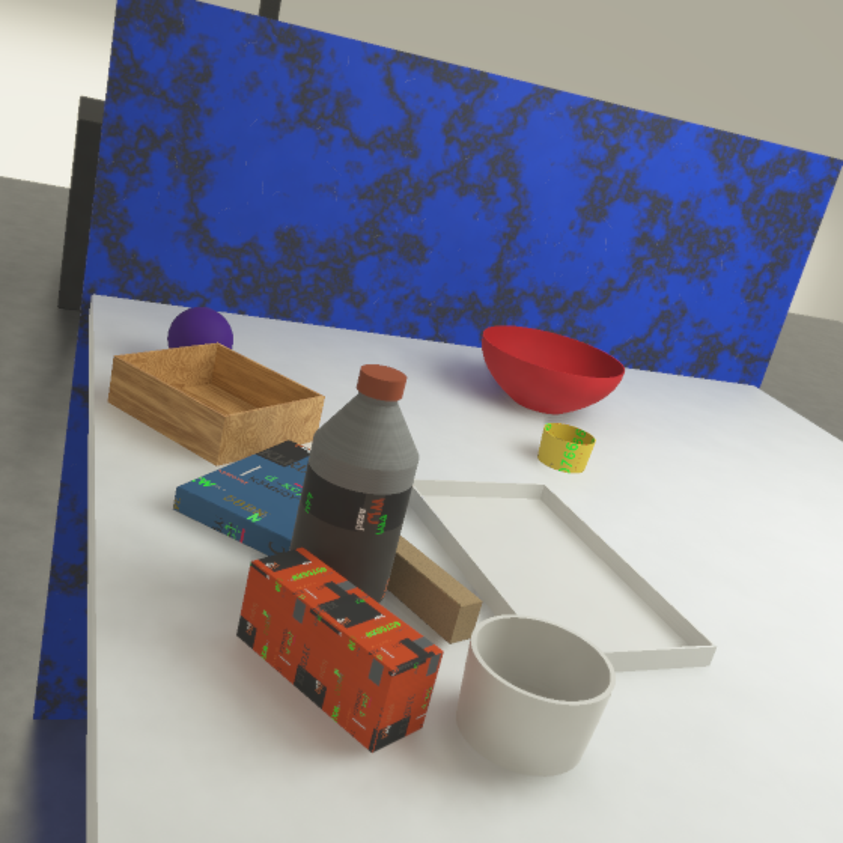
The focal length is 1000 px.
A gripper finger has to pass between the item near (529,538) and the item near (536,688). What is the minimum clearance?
About 1 inch.

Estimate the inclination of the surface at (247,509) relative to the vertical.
About 89°.

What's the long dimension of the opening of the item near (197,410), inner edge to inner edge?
About 6 inches.

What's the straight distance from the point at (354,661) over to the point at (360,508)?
About 4 inches.

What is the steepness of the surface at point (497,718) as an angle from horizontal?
About 86°.

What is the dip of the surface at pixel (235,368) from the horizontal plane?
About 90°.

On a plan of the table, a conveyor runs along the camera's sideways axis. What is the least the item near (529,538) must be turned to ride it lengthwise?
About 67°.

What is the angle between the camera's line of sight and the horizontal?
About 20°.

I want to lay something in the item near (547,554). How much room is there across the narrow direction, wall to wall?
About 5 inches.

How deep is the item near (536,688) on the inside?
About 2 inches.

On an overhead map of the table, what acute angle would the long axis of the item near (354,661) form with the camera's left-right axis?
About 43°.

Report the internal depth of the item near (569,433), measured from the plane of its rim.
About 1 inch.

